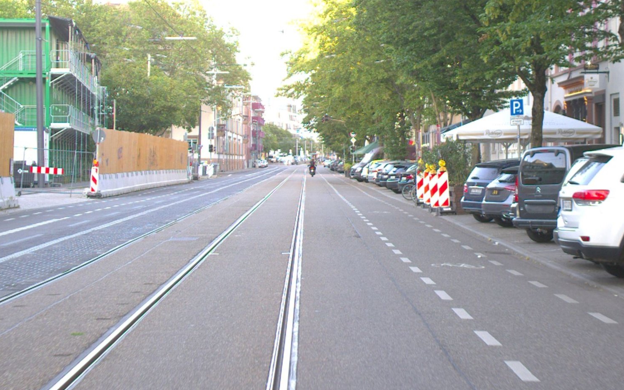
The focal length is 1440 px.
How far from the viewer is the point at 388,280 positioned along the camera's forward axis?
18371 millimetres

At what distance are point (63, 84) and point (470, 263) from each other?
182 feet

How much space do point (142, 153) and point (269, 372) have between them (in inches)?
2455

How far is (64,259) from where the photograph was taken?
2193 cm

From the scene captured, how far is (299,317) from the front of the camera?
553 inches

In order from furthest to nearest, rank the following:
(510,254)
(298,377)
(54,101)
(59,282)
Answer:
(54,101), (510,254), (59,282), (298,377)

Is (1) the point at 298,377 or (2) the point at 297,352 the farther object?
(2) the point at 297,352

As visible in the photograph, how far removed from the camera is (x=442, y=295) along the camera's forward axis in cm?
1645

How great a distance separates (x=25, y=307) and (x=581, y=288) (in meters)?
7.08

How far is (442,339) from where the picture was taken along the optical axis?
40.9 ft

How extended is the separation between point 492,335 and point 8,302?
18.1ft

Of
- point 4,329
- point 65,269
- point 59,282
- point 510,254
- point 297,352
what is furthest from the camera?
point 510,254

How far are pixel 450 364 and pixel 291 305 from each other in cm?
435

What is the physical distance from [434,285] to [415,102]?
6154 centimetres

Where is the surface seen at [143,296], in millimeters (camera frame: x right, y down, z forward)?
(-1840, 1108, 15811)

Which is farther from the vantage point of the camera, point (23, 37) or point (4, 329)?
point (23, 37)

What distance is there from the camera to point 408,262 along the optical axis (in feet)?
70.7

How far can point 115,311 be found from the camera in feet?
46.7

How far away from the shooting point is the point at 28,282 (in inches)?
698

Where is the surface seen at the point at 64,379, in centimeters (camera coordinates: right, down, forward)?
(-171, 126, 999)

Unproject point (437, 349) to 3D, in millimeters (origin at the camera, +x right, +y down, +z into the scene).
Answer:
(1008, 1237, 11631)

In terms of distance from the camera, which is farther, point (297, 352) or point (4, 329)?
point (4, 329)

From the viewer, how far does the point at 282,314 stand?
1403 cm
